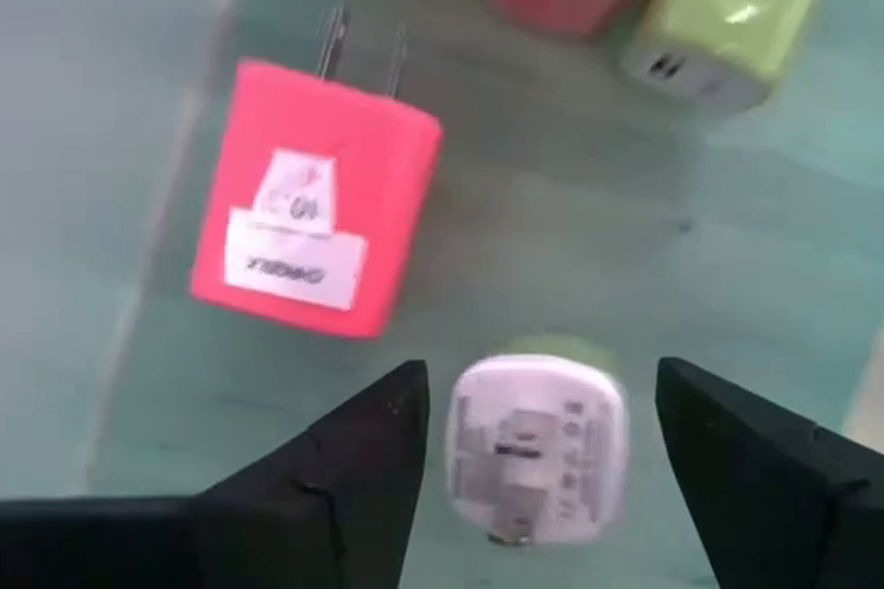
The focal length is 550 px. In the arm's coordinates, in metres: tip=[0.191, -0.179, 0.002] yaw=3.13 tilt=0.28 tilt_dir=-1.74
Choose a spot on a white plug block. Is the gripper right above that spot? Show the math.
White plug block: pixel (532, 448)
Spot straight below the gripper: (552, 380)
Offset right in the picture ≈ -0.006 m
Offset up in the picture ≈ -0.007 m
Picture right, in the arm's axes = (cos(yaw), sin(yaw)) = (cos(3.13), sin(3.13)) = (-1.000, 0.012)
Picture up, in the arm's axes = (-sin(yaw), cos(yaw)) = (-0.012, -1.000)
Move = offset right · picture right + offset up · picture up = -0.006 · (-1.000, 0.012) + (-0.007) · (-0.012, -1.000) = (0.006, 0.007) m
New position = tip + move = (0.191, -0.179) + (0.006, 0.007) = (0.197, -0.172) m
Length of the move = √(0.006² + 0.007²) = 0.009 m
Lined up (within 0.02 m)? 0.009 < 0.02, so yes
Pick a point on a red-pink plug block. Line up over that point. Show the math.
Red-pink plug block: pixel (316, 201)
Spot straight below the gripper: (552, 380)
Offset right in the picture ≈ -0.040 m
Offset up in the picture ≈ 0.034 m
Picture right, in the arm's axes = (cos(yaw), sin(yaw)) = (cos(3.13), sin(3.13)) = (-1.000, 0.012)
Picture up, in the arm's axes = (-sin(yaw), cos(yaw)) = (-0.012, -1.000)
Move = offset right · picture right + offset up · picture up = -0.040 · (-1.000, 0.012) + 0.034 · (-0.012, -1.000) = (0.040, -0.034) m
New position = tip + move = (0.191, -0.179) + (0.040, -0.034) = (0.231, -0.213) m
Length of the move = √(0.040² + (-0.034)²) = 0.052 m
Lined up before the move (within 0.02 m)? 0.052 ≥ 0.02, so no
